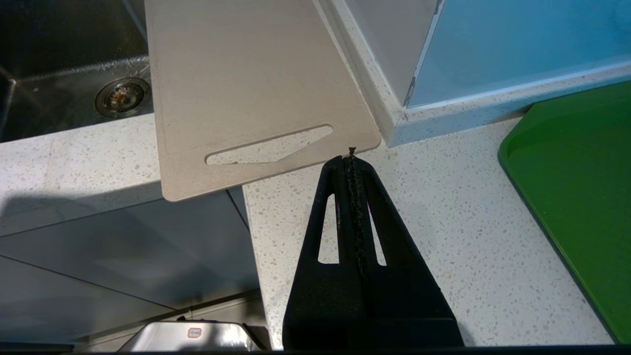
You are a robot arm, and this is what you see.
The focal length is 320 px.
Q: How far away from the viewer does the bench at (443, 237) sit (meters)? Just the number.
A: 0.311
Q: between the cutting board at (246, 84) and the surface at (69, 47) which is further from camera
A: surface at (69, 47)
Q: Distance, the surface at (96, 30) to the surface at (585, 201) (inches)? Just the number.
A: 34.9
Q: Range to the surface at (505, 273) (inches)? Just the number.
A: 11.6
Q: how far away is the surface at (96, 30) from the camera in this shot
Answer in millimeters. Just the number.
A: 657
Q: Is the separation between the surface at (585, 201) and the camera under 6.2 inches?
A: no
